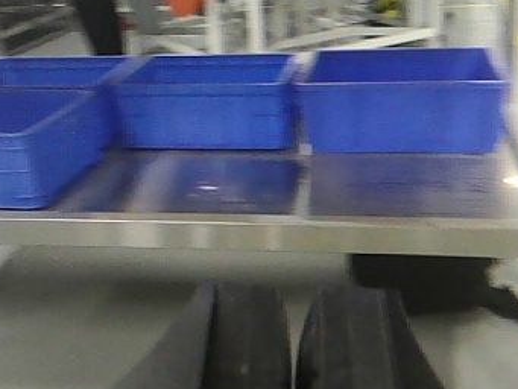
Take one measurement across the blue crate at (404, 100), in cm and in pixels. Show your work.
Physical size ~ 39.1 cm
Edge pixels: (300, 100), (502, 100)
Apparent size = 502 - 300 = 202 px
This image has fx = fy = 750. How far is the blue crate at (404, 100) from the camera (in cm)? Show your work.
Distance from the camera = focal length * physical size / apparent size = 750 * 39.1 / 202 = 145.2 cm
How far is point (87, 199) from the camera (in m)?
1.444
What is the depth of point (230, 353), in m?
0.092
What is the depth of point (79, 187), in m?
1.489
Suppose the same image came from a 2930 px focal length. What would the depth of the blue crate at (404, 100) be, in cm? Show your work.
Distance from the camera = focal length * physical size / apparent size = 2930 * 39.1 / 202 = 567.1 cm
